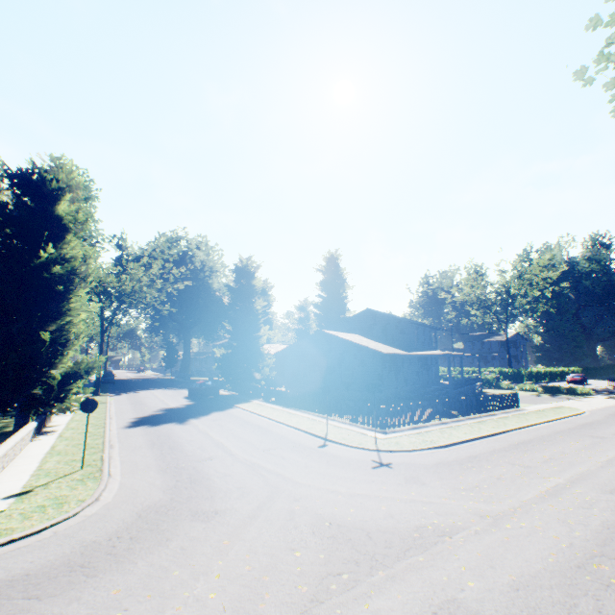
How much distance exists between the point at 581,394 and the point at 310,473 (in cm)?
3814

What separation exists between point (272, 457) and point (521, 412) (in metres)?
19.3

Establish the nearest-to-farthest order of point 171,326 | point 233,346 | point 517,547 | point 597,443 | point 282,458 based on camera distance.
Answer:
point 517,547
point 282,458
point 597,443
point 233,346
point 171,326

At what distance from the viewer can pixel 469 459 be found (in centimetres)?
1176

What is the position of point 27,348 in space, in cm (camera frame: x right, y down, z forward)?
(-1410, 206, 1548)

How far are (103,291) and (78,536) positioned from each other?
34.0 meters

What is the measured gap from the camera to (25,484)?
9.11m

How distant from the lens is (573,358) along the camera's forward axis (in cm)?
7738

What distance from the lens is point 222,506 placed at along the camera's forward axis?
791cm

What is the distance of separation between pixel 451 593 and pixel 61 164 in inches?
1039

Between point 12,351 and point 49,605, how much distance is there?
1656 cm

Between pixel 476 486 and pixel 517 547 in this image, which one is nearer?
pixel 517 547

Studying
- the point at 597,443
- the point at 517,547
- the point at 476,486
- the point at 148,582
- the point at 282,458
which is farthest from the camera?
the point at 597,443

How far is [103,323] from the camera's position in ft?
111

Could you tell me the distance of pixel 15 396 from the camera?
15.0 meters

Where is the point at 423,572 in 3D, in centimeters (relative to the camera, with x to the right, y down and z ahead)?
(207, 473, 549)

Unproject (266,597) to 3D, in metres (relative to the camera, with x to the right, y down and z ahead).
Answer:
(-0.65, 4.62, 4.90)

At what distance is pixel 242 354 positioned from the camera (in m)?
33.5

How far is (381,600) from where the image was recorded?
191 inches

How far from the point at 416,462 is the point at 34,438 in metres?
17.1

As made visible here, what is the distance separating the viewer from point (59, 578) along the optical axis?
5.32 m

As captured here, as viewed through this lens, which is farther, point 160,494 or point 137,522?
point 160,494

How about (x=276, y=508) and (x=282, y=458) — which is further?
(x=282, y=458)
